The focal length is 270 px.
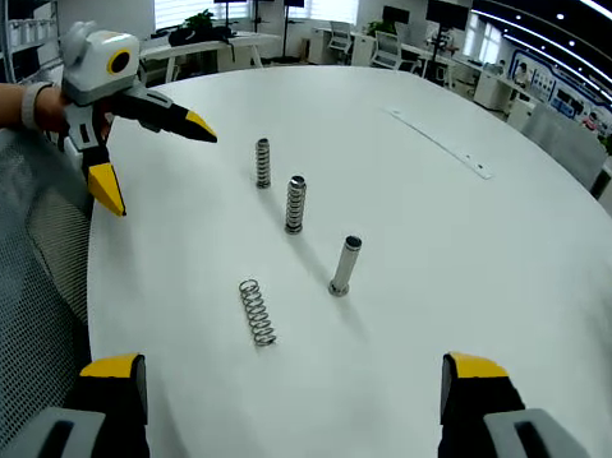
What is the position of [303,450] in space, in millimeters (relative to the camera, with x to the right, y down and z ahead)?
(0, 143, 130)

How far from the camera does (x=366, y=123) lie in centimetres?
49.0

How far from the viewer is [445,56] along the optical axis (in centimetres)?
315.5

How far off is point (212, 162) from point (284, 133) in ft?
0.45

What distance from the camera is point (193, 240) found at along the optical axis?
24.7 centimetres

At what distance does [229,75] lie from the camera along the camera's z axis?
703 mm

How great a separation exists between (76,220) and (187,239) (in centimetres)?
18.5

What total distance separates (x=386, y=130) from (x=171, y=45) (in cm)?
209.9

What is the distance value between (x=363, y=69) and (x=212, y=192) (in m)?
0.93

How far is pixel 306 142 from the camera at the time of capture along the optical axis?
1.329 ft

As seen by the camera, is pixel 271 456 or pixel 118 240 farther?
pixel 118 240

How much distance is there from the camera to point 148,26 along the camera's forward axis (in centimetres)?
267.2

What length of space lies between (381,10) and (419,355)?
6077 millimetres

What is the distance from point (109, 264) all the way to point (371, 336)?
25.0 cm

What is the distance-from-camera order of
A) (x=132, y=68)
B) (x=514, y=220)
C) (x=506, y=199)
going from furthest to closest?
(x=506, y=199)
(x=514, y=220)
(x=132, y=68)

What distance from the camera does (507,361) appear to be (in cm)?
17.5

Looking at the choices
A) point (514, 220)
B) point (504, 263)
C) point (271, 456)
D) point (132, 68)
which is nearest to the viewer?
point (271, 456)

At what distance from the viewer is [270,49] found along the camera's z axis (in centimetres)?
384.6

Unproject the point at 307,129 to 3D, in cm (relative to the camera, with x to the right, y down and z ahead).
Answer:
(0.3, -17.0, 43.8)

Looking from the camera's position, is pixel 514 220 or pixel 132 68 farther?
pixel 514 220

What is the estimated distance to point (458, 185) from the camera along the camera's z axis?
36.6 cm

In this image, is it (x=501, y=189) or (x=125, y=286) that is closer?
(x=125, y=286)

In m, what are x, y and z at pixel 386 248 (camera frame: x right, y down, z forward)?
(0.081, 0.019, 0.262)
